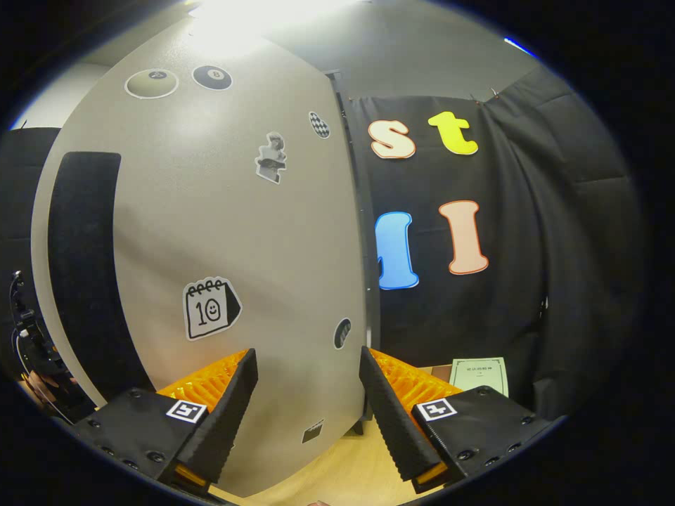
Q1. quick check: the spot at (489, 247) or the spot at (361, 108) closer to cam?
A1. the spot at (489, 247)

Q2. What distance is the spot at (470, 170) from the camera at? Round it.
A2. 74cm

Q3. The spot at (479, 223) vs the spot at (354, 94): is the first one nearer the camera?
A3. yes

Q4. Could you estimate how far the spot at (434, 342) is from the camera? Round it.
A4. 75cm

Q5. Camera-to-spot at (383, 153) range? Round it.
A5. 83cm

